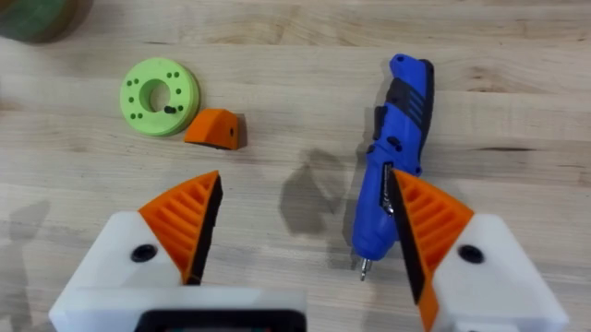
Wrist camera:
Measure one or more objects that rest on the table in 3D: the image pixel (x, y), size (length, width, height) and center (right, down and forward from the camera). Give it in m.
- orange plastic part: [217, 128]; [0.037, 0.025, 0.087]; [-0.077, -0.037, 0.342] m

